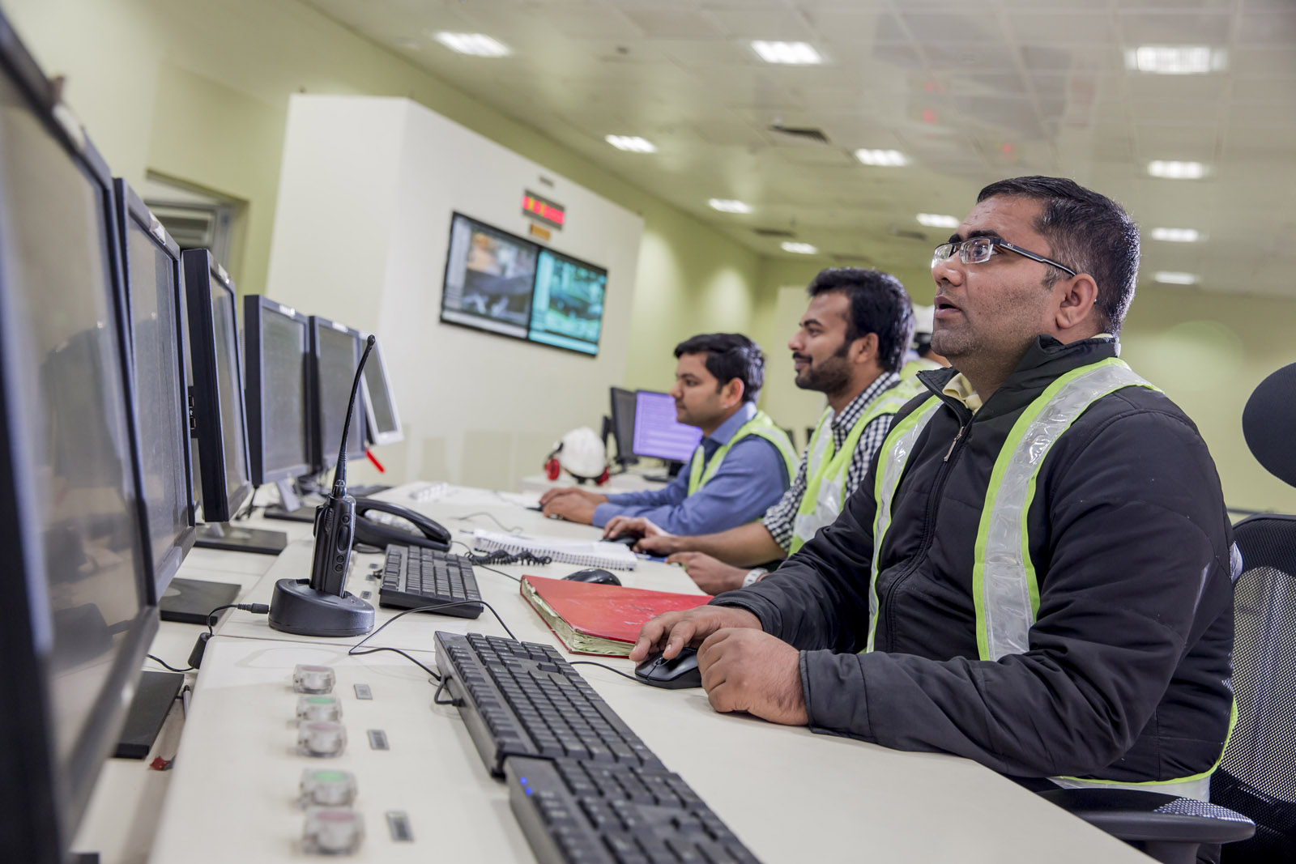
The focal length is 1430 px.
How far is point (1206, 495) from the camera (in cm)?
149.0
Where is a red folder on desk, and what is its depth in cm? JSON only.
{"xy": [599, 611], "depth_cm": 176.7}
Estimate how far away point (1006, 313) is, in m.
1.788
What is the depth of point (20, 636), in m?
0.827
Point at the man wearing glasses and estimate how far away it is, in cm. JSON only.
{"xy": [1010, 540], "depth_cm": 161.3}
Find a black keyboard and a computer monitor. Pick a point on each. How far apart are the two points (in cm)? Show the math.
Black keyboard: pixel (530, 705), depth ~ 130.3 cm
Computer monitor: pixel (159, 378), depth ~ 139.6 cm
Difference across the image ~ 47.8 cm
Depth difference = 139.6 - 130.3 = 9.3 cm
Straight-line distance = sqrt(difference across the image**2 + depth difference**2) = sqrt(47.8**2 + 9.3**2) = 48.7 cm
